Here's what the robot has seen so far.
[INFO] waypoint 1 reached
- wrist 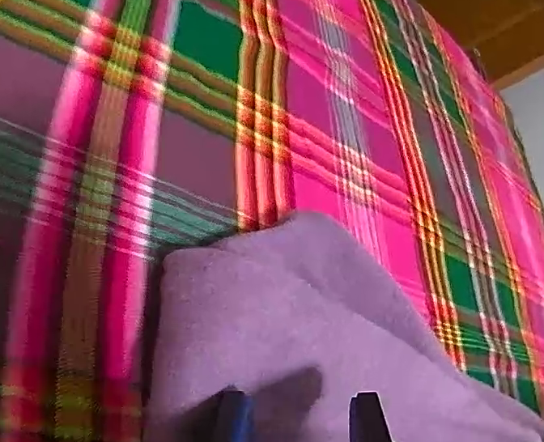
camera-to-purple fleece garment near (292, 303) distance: 5.5 in.
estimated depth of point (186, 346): 4.7 in.
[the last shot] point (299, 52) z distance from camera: 10.8 in.
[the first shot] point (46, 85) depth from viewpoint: 6.0 in.
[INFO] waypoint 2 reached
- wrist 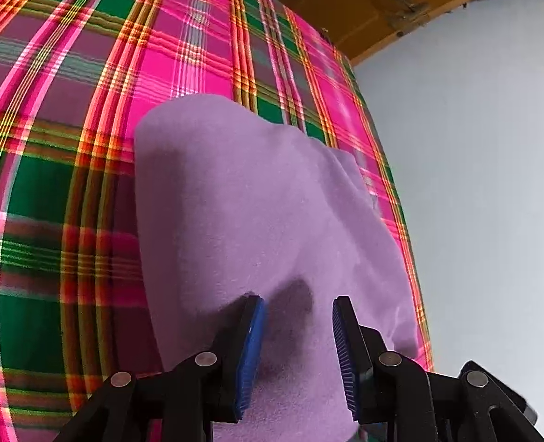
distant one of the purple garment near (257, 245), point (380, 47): Point (380, 47).
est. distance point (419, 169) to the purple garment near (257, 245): 40.2 in.
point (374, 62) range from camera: 44.5 in.
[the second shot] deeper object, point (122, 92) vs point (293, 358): Point (122, 92).
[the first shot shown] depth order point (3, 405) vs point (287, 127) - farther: Point (287, 127).
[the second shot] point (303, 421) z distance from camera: 4.5 in.
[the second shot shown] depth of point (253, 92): 10.6 in.
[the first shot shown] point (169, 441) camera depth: 4.2 in.
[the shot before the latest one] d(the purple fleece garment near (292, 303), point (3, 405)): 3.3 in.
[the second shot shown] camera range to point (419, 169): 37.9 in.
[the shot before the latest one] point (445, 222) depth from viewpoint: 12.6 in.
